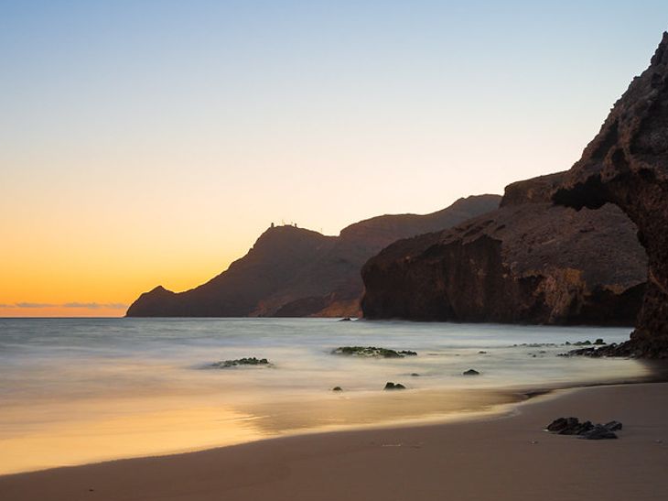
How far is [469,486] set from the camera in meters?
4.35

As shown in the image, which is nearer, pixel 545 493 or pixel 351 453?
pixel 545 493

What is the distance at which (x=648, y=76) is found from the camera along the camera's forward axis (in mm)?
15961

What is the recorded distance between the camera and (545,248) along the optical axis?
50862mm

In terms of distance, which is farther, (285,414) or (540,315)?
(540,315)

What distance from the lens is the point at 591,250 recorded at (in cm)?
4635

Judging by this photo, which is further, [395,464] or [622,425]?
[622,425]

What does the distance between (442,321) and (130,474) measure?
65800 millimetres

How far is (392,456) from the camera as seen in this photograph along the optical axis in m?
5.43

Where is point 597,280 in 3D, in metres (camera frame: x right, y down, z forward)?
(15.44, 1.84, 43.82)

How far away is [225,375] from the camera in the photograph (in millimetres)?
16457

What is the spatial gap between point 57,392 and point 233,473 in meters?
8.81

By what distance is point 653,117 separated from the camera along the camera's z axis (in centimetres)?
1512

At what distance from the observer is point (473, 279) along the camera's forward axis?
2469 inches

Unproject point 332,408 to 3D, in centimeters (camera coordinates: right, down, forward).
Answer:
(-2, 206, 946)

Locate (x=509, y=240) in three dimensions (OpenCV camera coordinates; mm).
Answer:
(13097, -667, 55894)

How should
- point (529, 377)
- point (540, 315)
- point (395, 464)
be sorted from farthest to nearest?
1. point (540, 315)
2. point (529, 377)
3. point (395, 464)

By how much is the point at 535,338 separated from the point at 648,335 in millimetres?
17721

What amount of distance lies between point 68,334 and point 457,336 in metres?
26.8

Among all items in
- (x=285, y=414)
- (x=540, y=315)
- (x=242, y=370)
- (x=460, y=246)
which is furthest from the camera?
(x=460, y=246)

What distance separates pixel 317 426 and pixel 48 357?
1848 centimetres

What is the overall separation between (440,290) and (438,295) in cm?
80

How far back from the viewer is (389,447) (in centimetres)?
585
